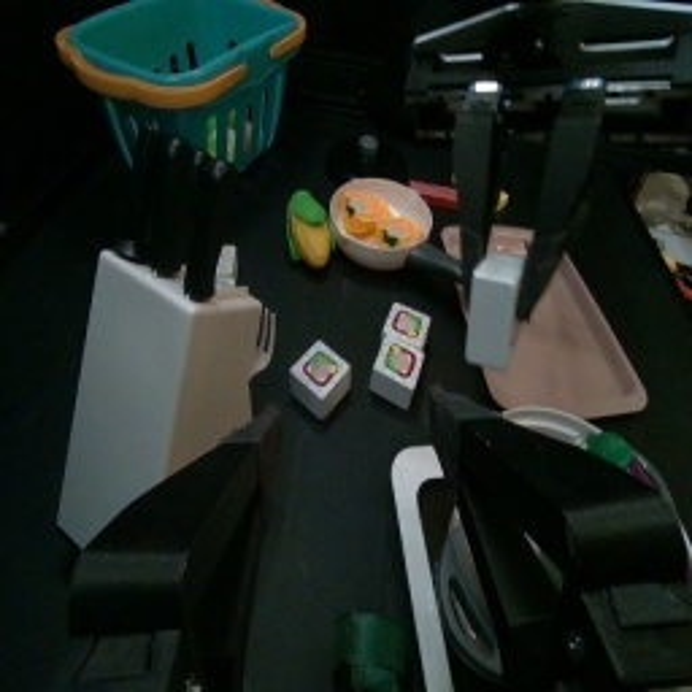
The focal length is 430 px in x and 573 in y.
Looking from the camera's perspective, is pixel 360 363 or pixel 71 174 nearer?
pixel 360 363

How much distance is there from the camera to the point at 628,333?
472mm

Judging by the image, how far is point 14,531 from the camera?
0.960ft

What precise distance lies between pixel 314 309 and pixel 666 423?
0.353 meters

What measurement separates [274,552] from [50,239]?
0.392m

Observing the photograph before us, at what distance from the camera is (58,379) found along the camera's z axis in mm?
368

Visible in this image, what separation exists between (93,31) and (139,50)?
76mm

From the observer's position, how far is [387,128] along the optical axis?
2.347ft

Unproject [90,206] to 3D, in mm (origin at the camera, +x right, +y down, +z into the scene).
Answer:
(-315, -131, 514)

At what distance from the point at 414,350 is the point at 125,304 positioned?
0.811 ft

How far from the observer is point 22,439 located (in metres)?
0.333

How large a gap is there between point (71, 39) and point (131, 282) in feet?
1.239

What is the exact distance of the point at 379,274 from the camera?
0.490 meters

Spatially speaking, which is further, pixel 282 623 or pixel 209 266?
pixel 282 623

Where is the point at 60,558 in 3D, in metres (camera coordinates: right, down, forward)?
(-0.194, 0.106, 0.284)

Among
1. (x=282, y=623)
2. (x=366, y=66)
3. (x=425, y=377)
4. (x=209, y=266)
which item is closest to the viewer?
(x=209, y=266)

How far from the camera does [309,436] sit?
354mm

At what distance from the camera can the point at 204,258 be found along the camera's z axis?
0.704 feet

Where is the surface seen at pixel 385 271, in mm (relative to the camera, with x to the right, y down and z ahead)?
(44, -68, 495)

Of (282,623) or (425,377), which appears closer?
(282,623)

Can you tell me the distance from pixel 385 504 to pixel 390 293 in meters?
0.202

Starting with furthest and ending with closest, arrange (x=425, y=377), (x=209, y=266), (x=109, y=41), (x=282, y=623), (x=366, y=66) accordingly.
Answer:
1. (x=366, y=66)
2. (x=109, y=41)
3. (x=425, y=377)
4. (x=282, y=623)
5. (x=209, y=266)

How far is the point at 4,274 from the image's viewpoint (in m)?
0.436
